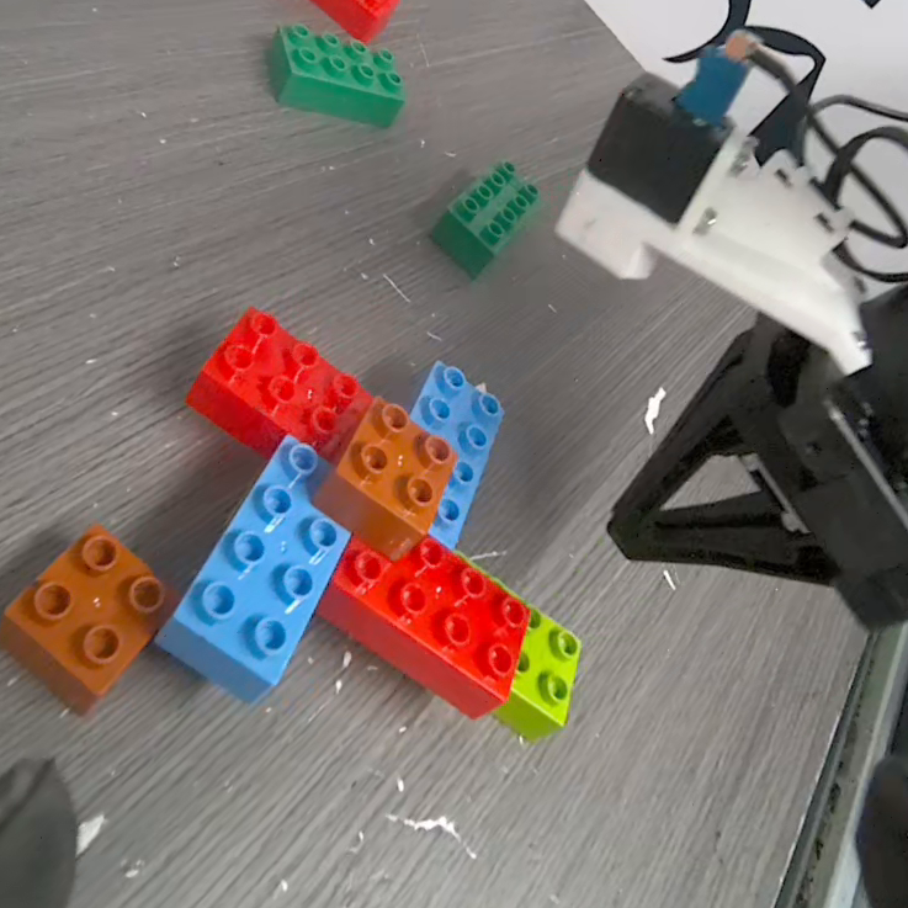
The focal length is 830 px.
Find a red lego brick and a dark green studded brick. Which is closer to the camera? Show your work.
Red lego brick: at (425, 611), depth ≈ 24.7 cm
Dark green studded brick: at (335, 78), depth ≈ 40.5 cm
Compare the depths: 24.7 < 40.5
Answer: red lego brick
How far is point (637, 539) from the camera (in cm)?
28.0
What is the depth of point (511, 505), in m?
0.34
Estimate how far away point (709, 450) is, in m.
0.25
